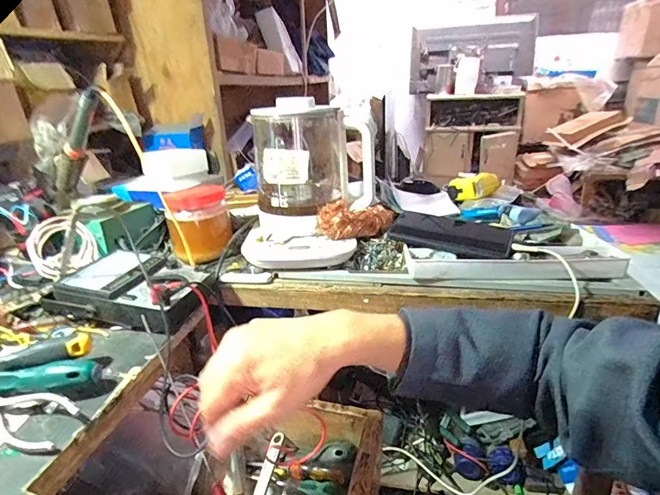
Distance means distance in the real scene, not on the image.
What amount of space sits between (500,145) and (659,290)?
1.389 meters

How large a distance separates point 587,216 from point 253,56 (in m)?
1.815

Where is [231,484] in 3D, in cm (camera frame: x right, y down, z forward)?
(-11.2, 26.8, 45.2)

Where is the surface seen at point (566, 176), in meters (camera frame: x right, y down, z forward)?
(1.332, -0.402, 2.252)

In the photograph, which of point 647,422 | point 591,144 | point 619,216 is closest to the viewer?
point 647,422

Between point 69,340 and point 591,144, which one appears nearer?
point 69,340

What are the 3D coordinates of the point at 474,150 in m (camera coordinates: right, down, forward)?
(0.973, -0.653, 2.687)

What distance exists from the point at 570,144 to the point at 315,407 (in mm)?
2540

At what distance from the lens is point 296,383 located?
12.63 inches

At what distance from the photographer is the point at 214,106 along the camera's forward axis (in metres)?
1.047

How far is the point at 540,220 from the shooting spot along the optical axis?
23.52 inches

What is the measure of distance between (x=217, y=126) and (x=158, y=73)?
194 mm

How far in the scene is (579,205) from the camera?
6.892ft

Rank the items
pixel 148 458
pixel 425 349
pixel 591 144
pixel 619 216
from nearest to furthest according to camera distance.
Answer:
pixel 425 349 < pixel 148 458 < pixel 619 216 < pixel 591 144

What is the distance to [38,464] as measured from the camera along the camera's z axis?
0.320m

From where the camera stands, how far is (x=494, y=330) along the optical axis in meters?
0.376

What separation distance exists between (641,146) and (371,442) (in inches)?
95.72

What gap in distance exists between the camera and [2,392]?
37.6 cm

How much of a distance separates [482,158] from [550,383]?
2.593 meters

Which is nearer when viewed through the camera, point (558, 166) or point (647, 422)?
point (647, 422)

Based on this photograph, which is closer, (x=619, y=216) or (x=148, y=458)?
(x=148, y=458)

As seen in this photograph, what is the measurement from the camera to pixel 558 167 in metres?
2.384

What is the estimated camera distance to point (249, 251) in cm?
57.7
